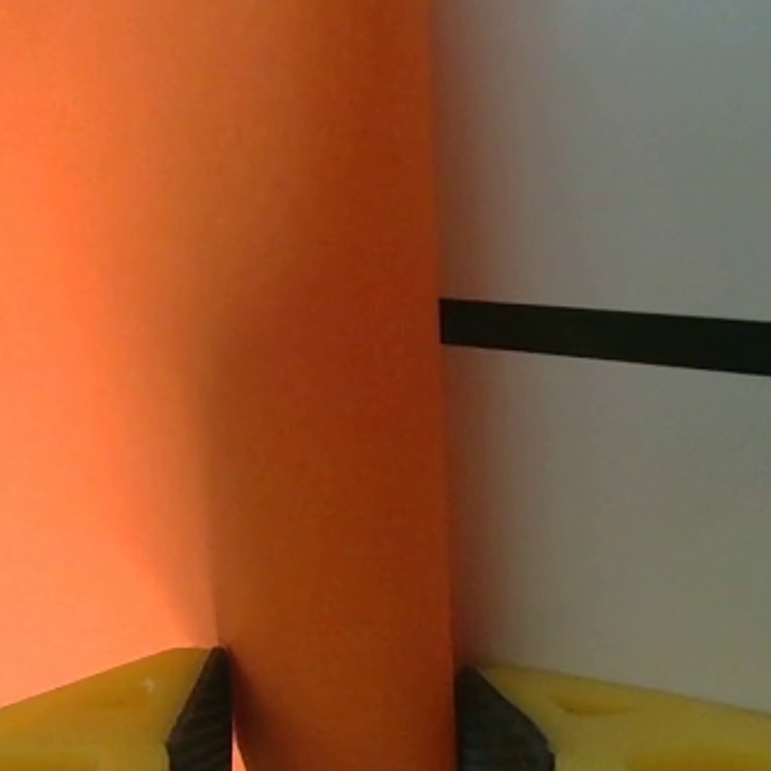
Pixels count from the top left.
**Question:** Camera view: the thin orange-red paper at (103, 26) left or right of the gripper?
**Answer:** Left.

